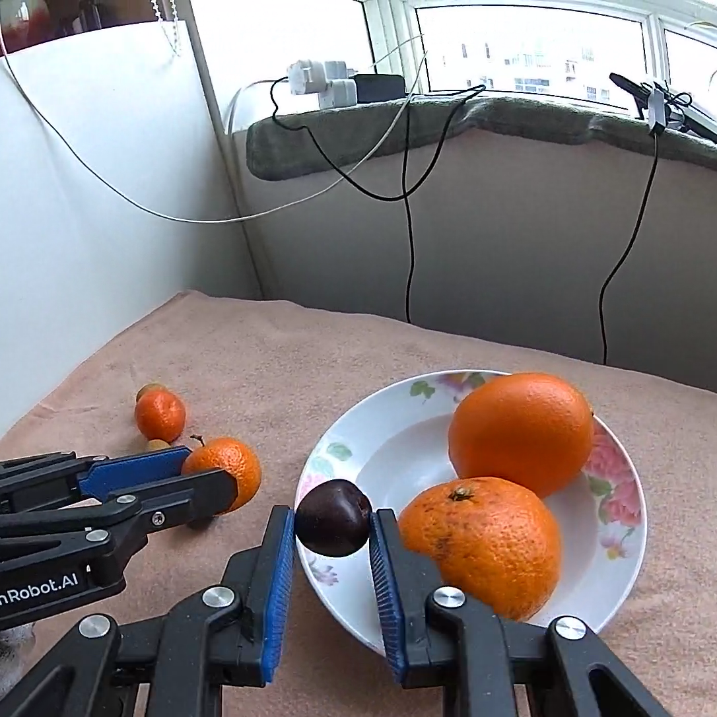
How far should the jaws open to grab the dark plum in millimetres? 22
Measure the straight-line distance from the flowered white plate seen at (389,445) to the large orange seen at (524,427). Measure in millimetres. 86
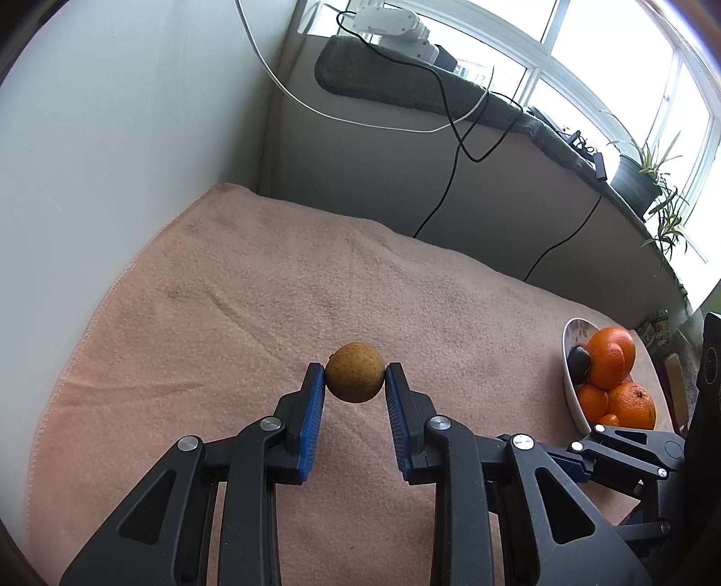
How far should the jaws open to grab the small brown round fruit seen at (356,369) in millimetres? 25
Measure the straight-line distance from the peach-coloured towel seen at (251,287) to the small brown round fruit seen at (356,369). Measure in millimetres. 105
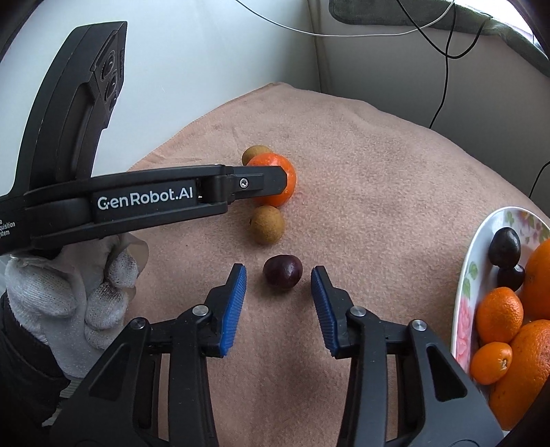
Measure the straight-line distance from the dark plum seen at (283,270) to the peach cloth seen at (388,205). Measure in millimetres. 94
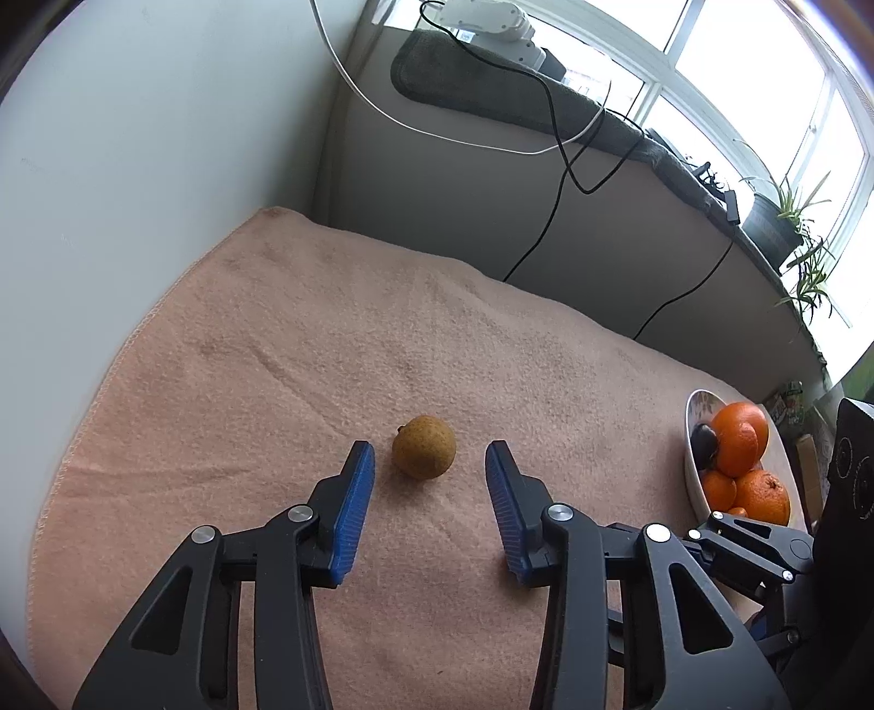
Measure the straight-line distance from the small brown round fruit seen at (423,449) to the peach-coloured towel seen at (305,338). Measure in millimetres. 89
